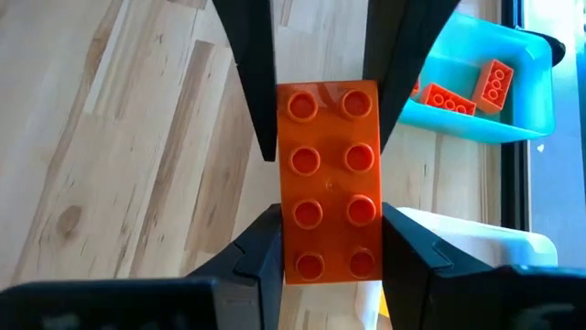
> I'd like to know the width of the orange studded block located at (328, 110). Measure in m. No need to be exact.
0.03
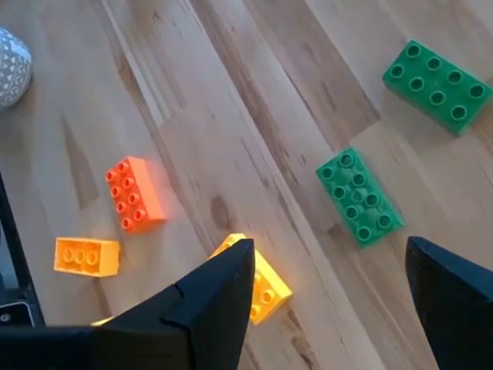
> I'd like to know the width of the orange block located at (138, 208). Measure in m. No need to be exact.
0.04
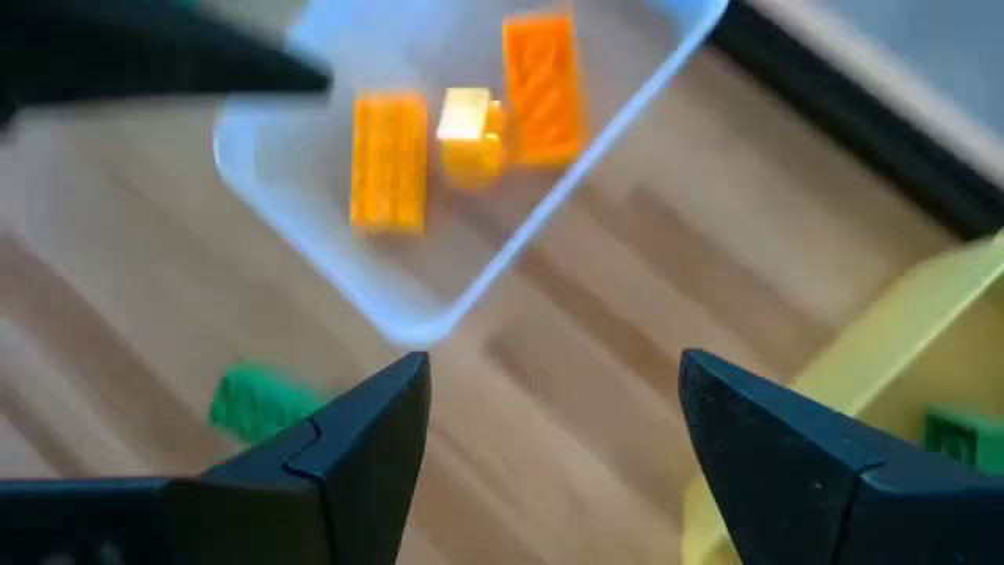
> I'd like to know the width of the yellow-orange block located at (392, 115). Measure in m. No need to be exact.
0.03
